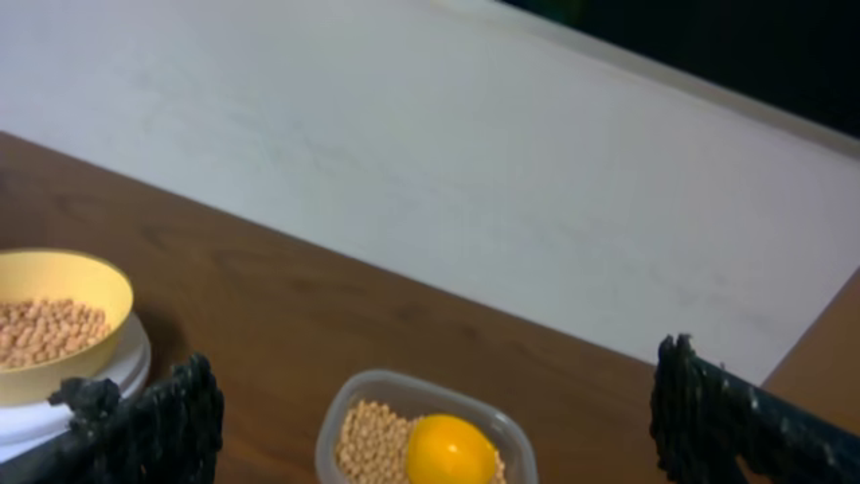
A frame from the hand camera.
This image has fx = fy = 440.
How far must the fingertips go to be at the pale-yellow bowl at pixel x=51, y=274? In m, please. Number only.

0.375

Guess how far the white scale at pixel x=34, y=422 is from the lens. In m, please. Number only.

0.270

Looking through the gripper camera, what's the vertical distance between the gripper's aim line and the white scale? In m, please.

0.145 down

Left of the end effector or right of it, where's the white scale?

left

